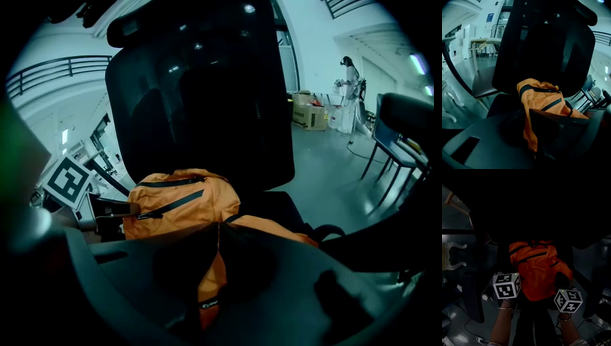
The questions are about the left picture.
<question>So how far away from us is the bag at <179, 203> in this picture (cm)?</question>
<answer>20.6 cm</answer>
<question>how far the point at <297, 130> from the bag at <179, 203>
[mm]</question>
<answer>2292 mm</answer>
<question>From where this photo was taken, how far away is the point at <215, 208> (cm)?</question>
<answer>20.5 cm</answer>
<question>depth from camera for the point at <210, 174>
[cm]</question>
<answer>24.4 cm</answer>
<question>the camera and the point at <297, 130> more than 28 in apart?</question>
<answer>Yes</answer>
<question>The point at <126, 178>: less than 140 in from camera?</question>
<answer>Yes</answer>
